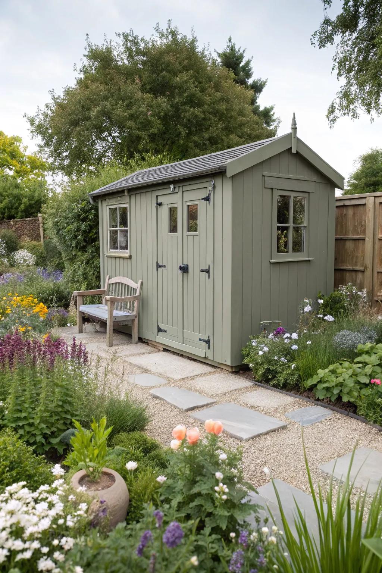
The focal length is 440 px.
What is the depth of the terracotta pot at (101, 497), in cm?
210.0
